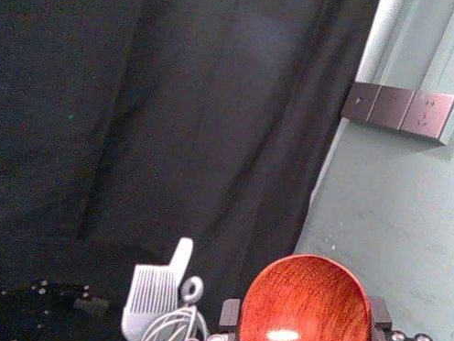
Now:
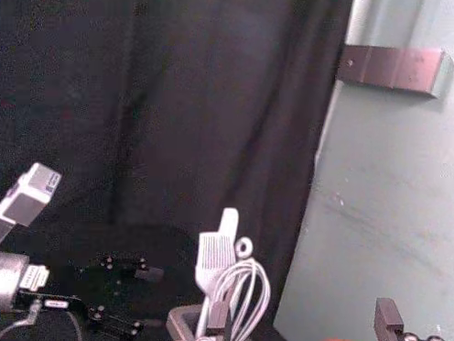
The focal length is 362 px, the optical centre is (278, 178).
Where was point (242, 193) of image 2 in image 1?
[228, 224]
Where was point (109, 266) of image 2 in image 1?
[41, 290]
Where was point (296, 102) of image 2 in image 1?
[296, 134]
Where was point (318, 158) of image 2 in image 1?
[314, 195]
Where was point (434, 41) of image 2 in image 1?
[447, 86]
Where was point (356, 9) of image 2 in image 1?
[369, 47]
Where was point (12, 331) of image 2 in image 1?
out of view
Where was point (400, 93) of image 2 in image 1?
[407, 136]
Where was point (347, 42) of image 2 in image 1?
[356, 79]
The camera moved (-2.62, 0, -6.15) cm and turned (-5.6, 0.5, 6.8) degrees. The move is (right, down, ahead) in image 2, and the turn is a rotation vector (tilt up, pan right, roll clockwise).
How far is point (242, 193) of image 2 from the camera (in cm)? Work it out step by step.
Match in image 1: (228, 224)
Lens distortion: small
With the camera's turn undone = (228, 224) rotated by (5.6, -0.5, -6.8) degrees = (229, 194)
Shift in x = 229 − 242 = -13 px
Pixels from centre = 229 − 278 = -49 px
Depth = (focal length × move right − pixels from centre × move ahead) ÷ shift = (362 × (-2.62) − (-49) × (-6.15)) ÷ (-13) = (-948.44 − 301.35) ÷ (-13) = -1249.79 ÷ (-13) = 96.1 cm
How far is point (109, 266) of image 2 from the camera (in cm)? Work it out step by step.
Match in image 1: (41, 290)
Lens distortion: small
With the camera's turn undone = (41, 290) rotated by (5.6, -0.5, -6.8) degrees = (56, 279)
Shift in x = 56 − 109 = -53 px
Pixels from centre = 56 − 278 = -222 px
Depth = (focal length × move right − pixels from centre × move ahead) ÷ shift = (362 × (-2.62) − (-222) × (-6.15)) ÷ (-53) = (-948.44 − 1365.3) ÷ (-53) = -2313.74 ÷ (-53) = 43.7 cm
